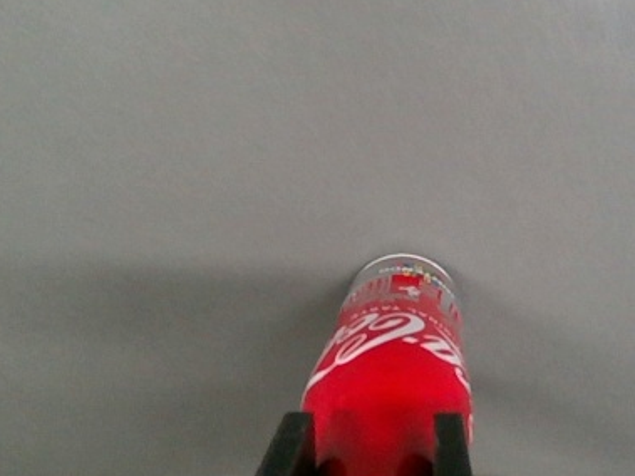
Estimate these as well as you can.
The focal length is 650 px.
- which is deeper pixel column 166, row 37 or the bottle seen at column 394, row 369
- Pixel column 166, row 37.
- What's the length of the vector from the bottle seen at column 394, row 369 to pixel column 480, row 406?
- Roughly 5.8 in.
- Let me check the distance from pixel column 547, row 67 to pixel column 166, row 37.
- Roughly 6.5 in.
